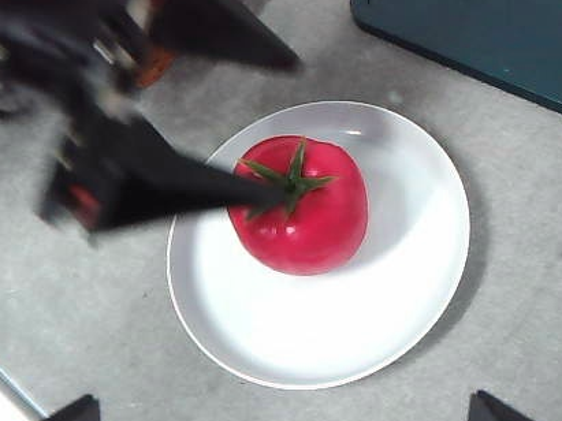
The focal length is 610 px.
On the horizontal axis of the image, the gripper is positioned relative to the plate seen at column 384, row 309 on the left.
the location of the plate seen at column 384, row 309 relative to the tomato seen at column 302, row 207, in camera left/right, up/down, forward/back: 48 millimeters right, 55 millimeters down and 35 millimeters forward
